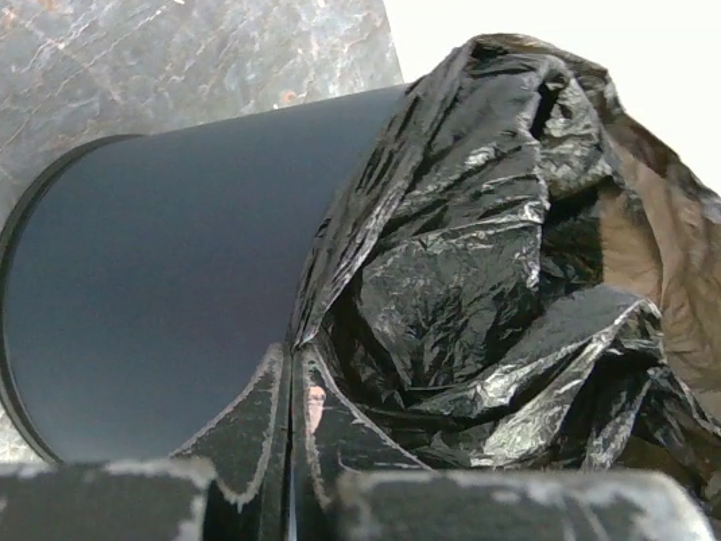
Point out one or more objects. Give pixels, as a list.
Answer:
- film [514,302]

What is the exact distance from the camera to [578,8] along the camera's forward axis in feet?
2.188

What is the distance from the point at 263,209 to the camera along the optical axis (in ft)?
0.765

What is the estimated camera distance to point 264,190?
0.237 metres

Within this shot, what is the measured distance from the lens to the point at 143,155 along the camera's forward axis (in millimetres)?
292

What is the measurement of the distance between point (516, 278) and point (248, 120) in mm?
171

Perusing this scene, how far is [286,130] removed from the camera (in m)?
0.257

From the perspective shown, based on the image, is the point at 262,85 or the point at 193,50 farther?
the point at 262,85

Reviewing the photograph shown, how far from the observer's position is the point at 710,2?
62.5cm

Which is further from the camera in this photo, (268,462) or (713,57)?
(713,57)

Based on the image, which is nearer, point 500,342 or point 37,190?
point 500,342

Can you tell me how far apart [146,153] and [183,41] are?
159 mm

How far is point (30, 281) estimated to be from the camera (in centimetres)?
28.1

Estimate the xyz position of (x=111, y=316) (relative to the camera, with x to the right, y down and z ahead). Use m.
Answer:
(-0.114, 0.021, 0.256)

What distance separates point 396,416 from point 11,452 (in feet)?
0.821

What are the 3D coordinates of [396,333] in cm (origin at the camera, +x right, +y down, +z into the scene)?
(0.9, 1.7, 16.2)

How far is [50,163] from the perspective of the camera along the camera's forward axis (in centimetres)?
31.9

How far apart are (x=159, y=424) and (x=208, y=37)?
0.312 meters
